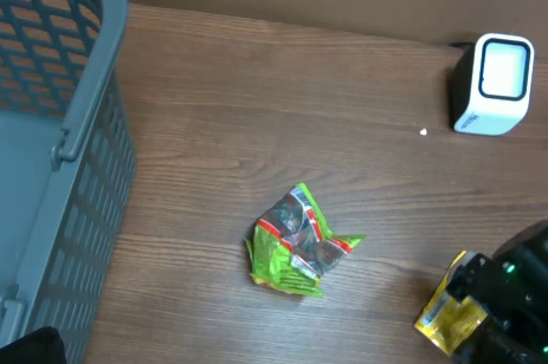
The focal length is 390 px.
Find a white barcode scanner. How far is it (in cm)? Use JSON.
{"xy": [491, 76], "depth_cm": 54.5}
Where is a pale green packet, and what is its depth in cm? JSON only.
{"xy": [297, 249], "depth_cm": 48.2}
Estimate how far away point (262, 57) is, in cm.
60.8
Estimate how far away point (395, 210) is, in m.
0.554
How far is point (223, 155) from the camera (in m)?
0.555
